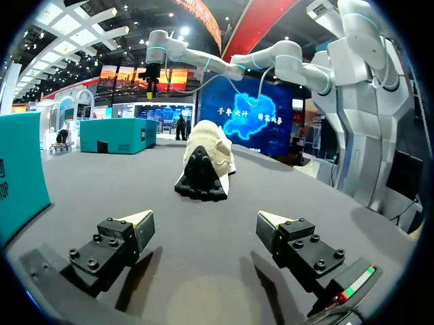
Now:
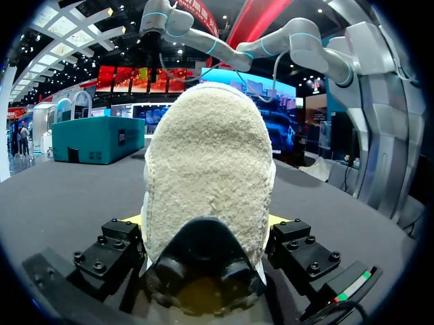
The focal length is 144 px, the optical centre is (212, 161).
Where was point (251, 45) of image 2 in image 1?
[244, 59]
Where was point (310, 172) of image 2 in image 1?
[304, 171]
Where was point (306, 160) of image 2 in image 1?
[303, 161]
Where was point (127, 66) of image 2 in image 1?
[129, 66]
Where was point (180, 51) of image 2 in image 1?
hidden
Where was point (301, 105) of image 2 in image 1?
[301, 107]
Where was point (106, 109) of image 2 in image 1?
[107, 107]
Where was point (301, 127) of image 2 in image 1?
[299, 129]
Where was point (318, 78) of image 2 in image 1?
hidden
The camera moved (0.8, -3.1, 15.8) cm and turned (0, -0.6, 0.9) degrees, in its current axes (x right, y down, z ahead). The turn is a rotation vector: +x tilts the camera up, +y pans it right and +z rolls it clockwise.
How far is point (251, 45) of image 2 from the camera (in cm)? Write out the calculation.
Same point in image 1: (244, 59)
Lens distortion: too large to triangulate
Depth ≈ 47.3 cm
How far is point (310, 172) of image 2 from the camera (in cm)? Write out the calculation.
Same point in image 1: (304, 171)
Lens distortion: too large to triangulate
Depth ≈ 170.8 cm
